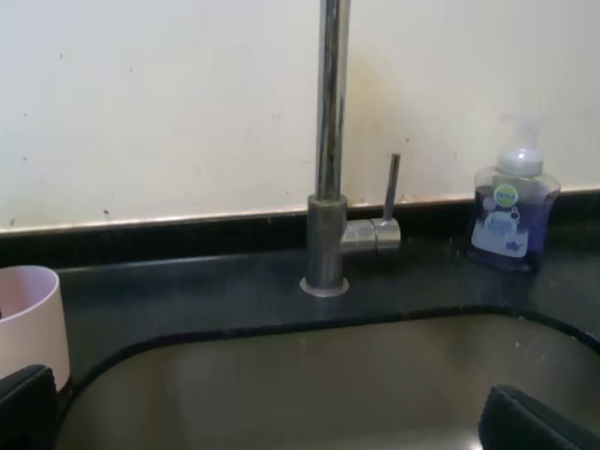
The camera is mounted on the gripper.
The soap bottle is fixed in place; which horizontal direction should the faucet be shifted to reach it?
right
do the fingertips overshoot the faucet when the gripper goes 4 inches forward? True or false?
false
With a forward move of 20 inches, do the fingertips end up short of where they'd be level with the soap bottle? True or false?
false
